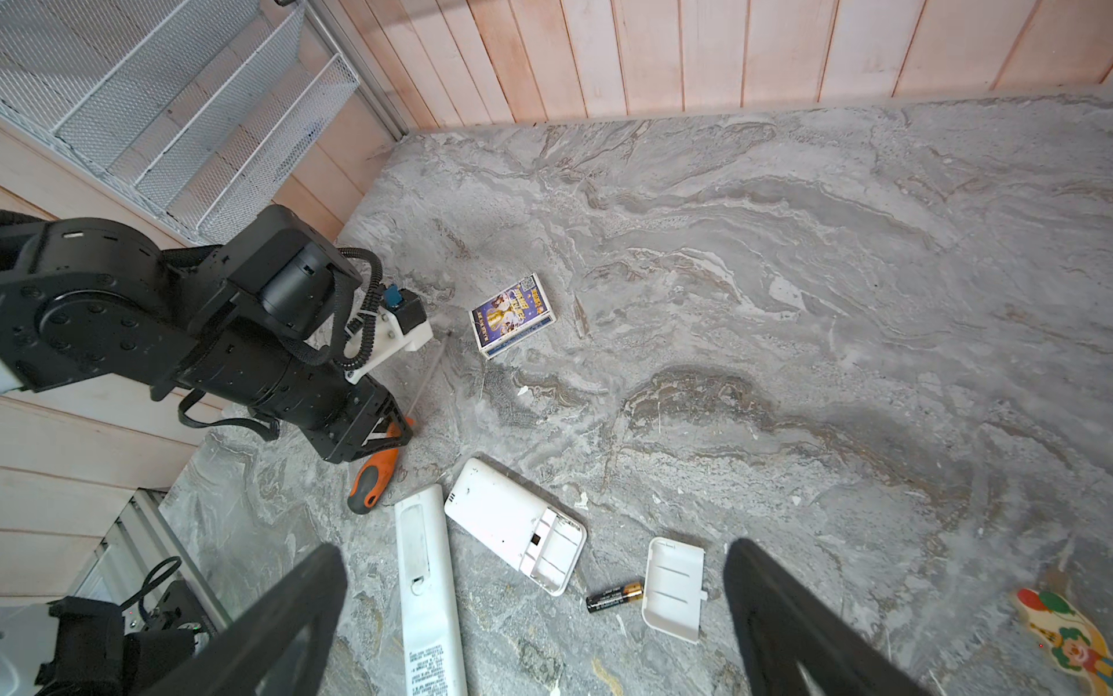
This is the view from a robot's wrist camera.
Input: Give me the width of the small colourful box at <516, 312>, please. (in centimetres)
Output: Something like 6.0 cm.
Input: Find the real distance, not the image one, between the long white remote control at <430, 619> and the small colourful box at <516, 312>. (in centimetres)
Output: Looks like 27.3 cm.
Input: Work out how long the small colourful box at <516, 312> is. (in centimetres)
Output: Somewhere around 8.8 cm.
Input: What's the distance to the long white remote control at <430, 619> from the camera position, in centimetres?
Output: That's 31.7 cm.
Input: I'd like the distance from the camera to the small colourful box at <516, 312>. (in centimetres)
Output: Around 42.5 cm.
